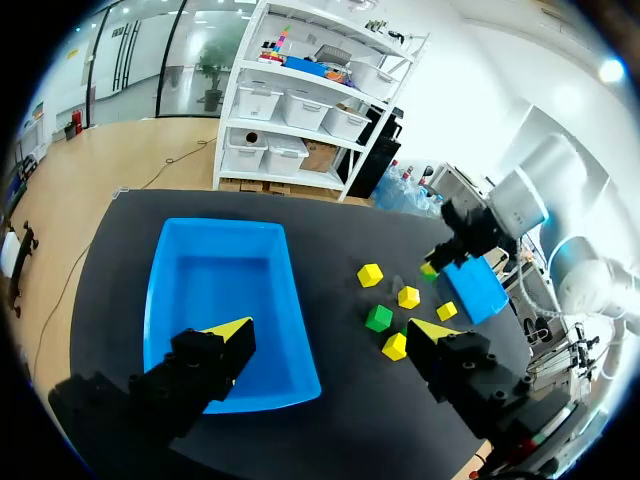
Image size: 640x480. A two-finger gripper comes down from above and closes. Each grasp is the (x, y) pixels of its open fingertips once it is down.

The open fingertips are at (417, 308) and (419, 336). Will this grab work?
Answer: No

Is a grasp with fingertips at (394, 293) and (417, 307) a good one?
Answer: Yes

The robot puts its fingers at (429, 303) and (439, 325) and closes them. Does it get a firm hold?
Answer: No

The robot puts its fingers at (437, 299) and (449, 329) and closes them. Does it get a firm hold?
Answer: Yes

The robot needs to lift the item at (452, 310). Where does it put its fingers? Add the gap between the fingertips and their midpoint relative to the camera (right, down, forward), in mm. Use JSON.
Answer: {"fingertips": [[439, 303], [448, 323]], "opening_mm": 52, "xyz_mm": [254, 153, 401]}

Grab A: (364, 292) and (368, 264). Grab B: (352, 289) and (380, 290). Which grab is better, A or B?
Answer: A

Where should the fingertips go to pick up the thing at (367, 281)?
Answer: [[349, 264], [385, 290]]

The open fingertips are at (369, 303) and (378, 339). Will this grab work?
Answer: Yes

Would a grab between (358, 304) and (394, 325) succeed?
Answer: Yes

